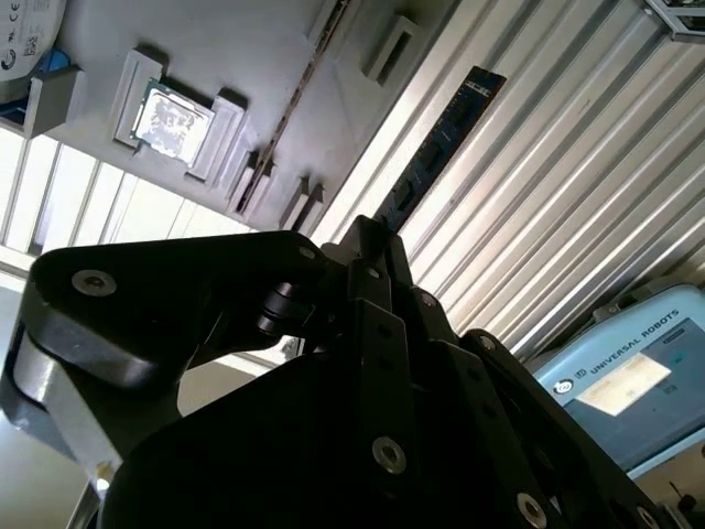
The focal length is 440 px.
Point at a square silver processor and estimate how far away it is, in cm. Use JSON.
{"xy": [172, 123], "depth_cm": 24.5}
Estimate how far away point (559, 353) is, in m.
0.35
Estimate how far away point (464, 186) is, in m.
0.30
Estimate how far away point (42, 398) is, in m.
0.07
